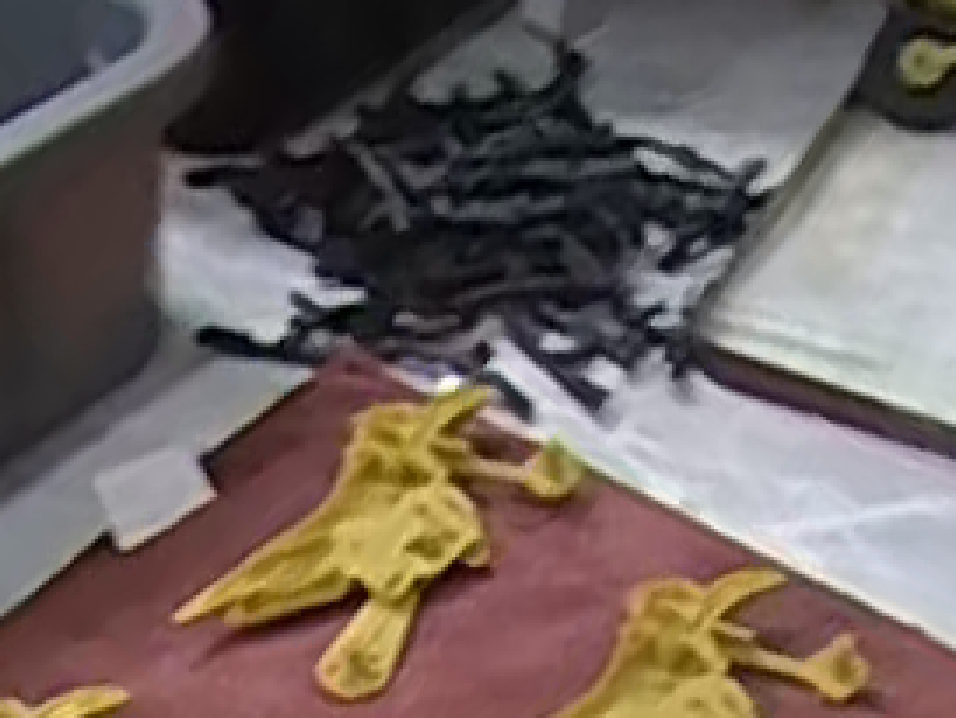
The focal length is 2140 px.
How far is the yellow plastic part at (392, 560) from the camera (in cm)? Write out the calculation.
Edges: (470, 386), (234, 631)
Actual span ≈ 8.6 cm
Span in the image = √((470 - 234)² + (631 - 386)²) = 340 px
Distance from the camera = focal length × actual span / span in the image = 2140 × 8.6 / 340 = 54.1 cm
